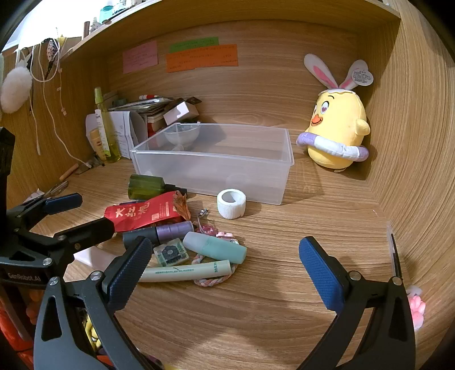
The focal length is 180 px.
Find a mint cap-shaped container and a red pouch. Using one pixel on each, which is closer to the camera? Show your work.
Mint cap-shaped container: at (215, 247), depth ≈ 17.8 cm
Red pouch: at (142, 214), depth ≈ 22.2 cm
Depths: 17.8 < 22.2
Closer: mint cap-shaped container
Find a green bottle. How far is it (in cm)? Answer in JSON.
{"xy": [145, 186], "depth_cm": 24.6}
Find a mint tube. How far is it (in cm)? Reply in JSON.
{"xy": [185, 273], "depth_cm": 15.3}
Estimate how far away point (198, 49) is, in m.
0.36
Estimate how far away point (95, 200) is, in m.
0.28
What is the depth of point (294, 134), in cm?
43.4
